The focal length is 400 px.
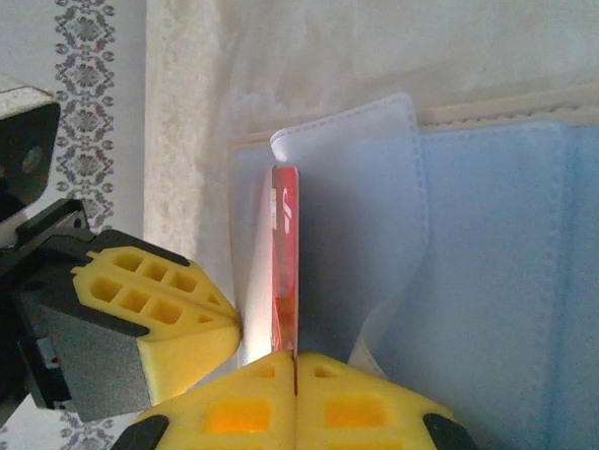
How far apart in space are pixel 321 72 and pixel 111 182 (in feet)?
1.672

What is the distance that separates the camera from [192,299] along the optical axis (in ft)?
0.511

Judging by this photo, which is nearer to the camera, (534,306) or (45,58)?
(534,306)

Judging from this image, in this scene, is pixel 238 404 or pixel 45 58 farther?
pixel 45 58

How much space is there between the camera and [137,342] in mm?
132

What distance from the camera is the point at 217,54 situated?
0.218m

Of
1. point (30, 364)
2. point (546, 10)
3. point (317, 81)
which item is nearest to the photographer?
point (546, 10)

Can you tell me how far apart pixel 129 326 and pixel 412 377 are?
9.5 cm

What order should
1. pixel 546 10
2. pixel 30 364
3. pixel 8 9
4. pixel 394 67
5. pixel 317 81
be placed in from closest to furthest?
pixel 546 10 → pixel 394 67 → pixel 317 81 → pixel 30 364 → pixel 8 9

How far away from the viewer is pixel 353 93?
0.350 ft

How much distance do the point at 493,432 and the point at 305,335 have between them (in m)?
0.066

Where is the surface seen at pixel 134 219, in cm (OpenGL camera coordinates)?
(-23.9, 0.8, -57.1)

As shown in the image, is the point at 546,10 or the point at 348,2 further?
the point at 348,2

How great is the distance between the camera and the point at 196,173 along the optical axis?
0.861 feet

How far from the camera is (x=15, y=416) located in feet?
1.754

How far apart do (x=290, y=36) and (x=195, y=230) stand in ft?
0.514

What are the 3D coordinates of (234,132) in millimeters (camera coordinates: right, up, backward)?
(-32, 45, -195)

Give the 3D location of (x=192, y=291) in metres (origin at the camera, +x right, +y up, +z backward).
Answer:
(-0.045, -0.028, -0.167)

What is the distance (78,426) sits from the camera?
1.877ft

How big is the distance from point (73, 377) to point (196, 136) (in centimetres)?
16.5

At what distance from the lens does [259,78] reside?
16.5 centimetres

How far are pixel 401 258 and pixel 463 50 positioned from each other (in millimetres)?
44

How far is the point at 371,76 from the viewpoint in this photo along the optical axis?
3.96 inches
